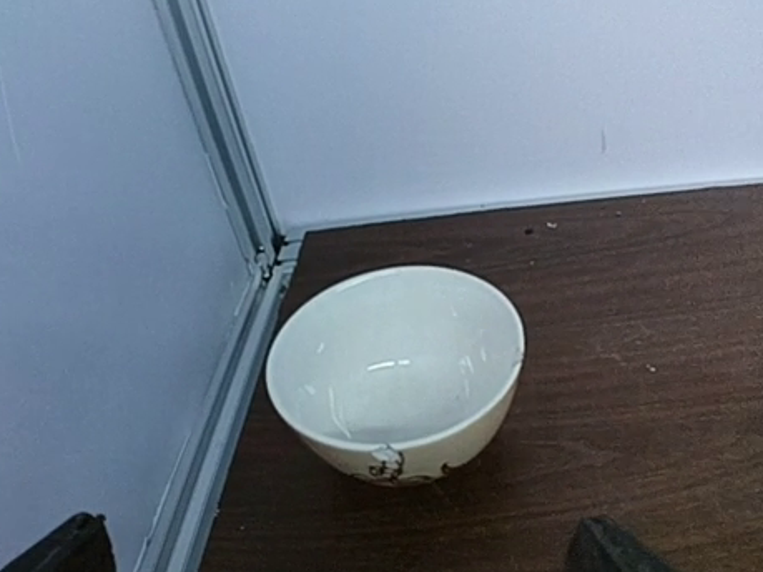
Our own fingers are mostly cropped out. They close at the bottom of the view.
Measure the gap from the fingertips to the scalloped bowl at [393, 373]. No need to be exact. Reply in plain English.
I'd put it at 20 cm.
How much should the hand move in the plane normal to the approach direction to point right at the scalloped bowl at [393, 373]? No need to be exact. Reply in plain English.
Move 3 cm to the right and 8 cm down.
